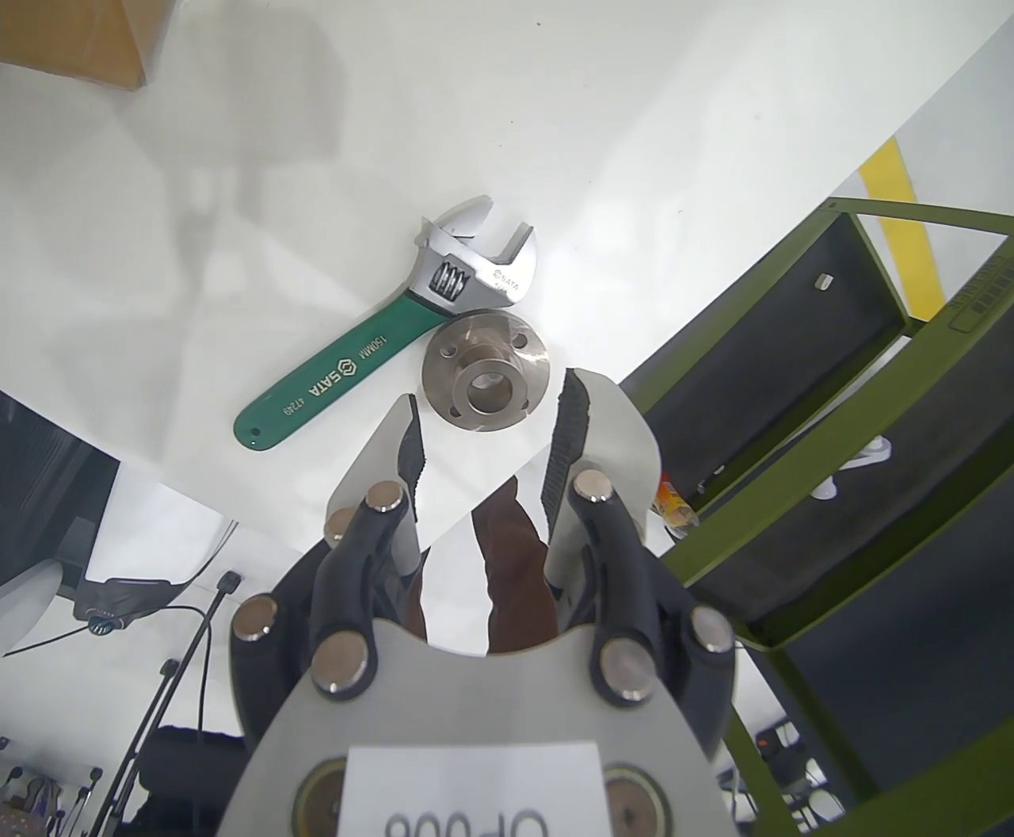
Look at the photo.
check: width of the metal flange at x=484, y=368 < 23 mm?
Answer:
No.
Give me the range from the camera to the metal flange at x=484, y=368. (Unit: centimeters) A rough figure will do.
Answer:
15 cm.
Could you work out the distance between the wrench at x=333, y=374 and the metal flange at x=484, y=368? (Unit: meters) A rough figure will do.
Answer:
0.06 m.
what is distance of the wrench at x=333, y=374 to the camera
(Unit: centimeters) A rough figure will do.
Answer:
16 cm.
